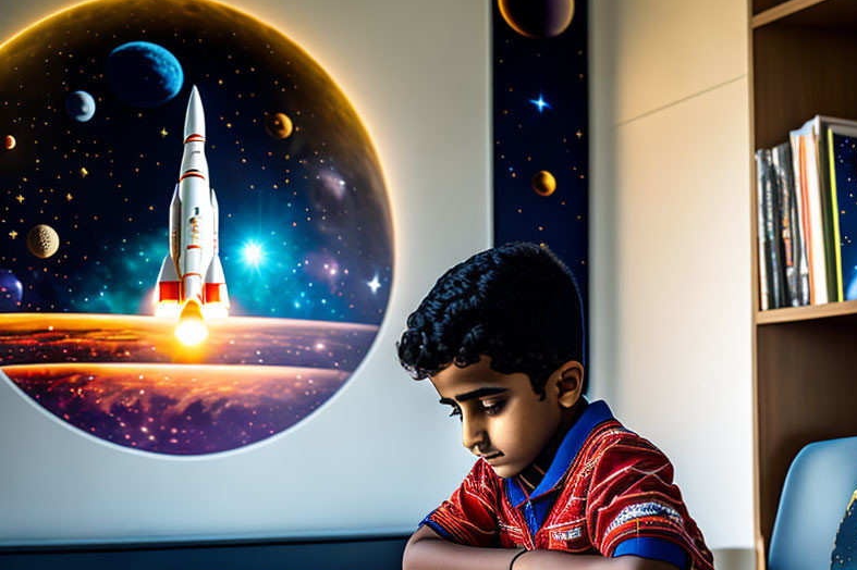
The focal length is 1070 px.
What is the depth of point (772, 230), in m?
2.100
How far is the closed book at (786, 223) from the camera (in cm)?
207.2
